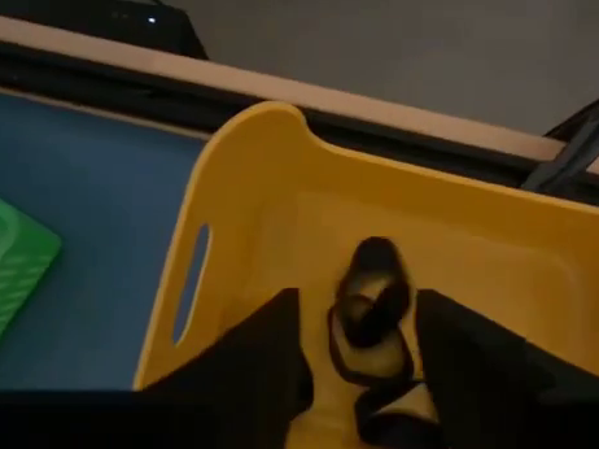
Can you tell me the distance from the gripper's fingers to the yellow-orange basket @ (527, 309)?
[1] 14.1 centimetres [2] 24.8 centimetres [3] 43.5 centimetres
1
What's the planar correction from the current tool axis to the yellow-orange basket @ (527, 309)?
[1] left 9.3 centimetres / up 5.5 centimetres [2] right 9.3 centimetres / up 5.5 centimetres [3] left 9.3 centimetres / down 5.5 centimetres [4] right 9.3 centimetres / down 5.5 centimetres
4
